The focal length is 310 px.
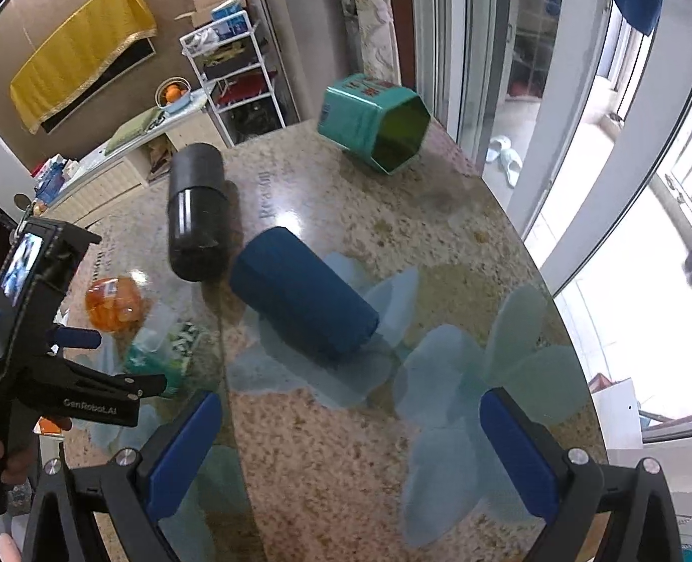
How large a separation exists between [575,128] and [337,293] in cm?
65.4

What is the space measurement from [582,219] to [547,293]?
411mm

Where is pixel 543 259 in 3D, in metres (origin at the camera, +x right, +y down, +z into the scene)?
(0.792, -0.099, 1.058)

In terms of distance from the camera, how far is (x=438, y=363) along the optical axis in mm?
245

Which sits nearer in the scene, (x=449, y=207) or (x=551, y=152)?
(x=449, y=207)

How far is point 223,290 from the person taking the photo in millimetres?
313

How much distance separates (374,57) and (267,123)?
2.256ft

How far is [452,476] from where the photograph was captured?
0.651 ft

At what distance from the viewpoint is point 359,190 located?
34.6 centimetres

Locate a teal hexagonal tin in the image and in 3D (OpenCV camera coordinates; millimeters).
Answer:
(375, 121), at (28, -160, 278)

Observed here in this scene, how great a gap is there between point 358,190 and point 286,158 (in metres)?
0.13

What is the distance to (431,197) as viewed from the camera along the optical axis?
0.33 meters

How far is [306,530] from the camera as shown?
0.19 m

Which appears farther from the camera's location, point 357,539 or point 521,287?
point 521,287

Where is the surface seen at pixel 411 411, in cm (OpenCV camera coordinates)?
(5.3, 10.5, 23.0)

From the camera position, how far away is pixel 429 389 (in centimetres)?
23.6

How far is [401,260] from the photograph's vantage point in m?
0.30

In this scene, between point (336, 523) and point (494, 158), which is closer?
point (336, 523)
